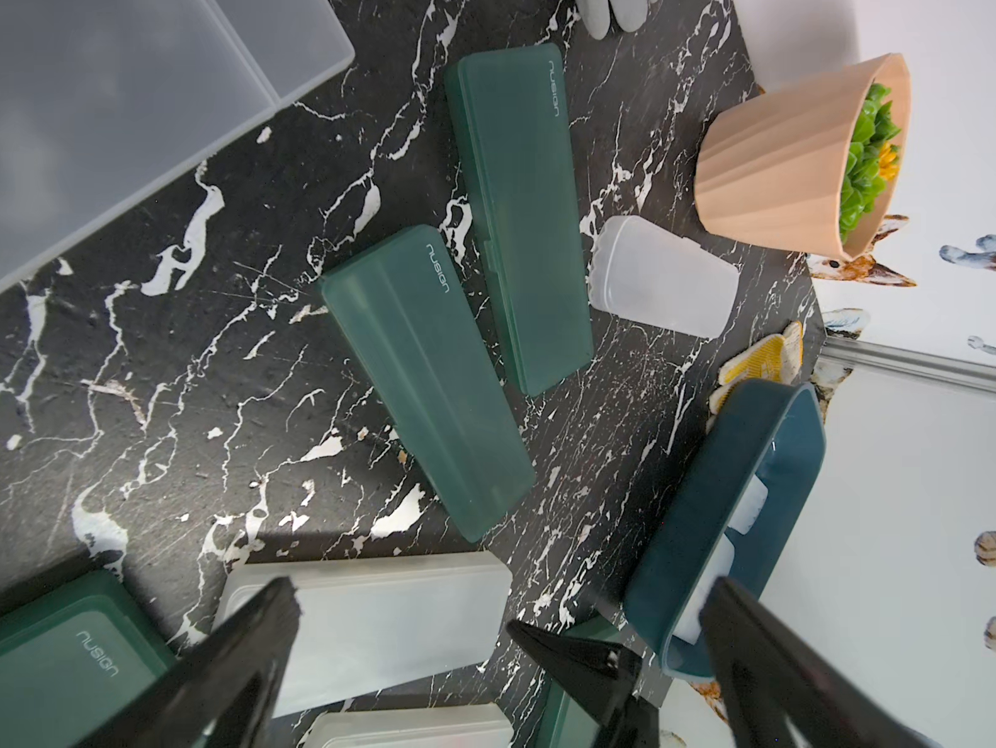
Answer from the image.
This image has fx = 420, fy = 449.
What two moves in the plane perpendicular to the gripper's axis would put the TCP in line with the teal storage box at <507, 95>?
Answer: Right: 0.2 centimetres; up: 10.5 centimetres.
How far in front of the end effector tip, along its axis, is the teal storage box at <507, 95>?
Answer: 20.6 centimetres.
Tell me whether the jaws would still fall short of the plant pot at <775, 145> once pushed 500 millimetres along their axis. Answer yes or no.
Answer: No.
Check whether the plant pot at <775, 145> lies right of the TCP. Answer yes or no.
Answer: Yes.
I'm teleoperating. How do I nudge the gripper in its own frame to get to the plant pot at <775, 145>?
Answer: Right: 21.0 centimetres; up: 8.0 centimetres; forward: 29.8 centimetres.
